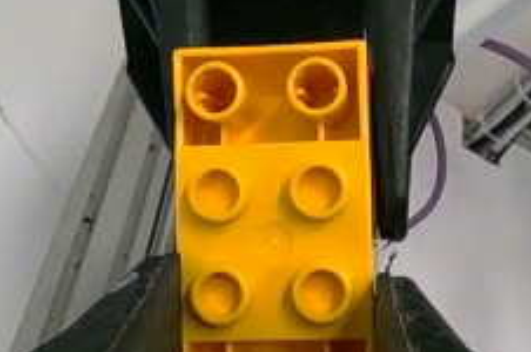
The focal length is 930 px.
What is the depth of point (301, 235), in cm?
14.5
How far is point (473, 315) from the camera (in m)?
0.762
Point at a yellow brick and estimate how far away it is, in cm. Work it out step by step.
Pixel: (271, 130)
Opposite edges: (180, 244), (372, 239)
Size in pixels = √((372 − 180)² + (244 − 239)²) = 192 px
Actual size ≈ 3.0 cm
Depth = focal length × actual size ÷ size in pixels = 930 × 3.0 ÷ 192 = 14.5 cm
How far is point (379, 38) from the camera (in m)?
0.178
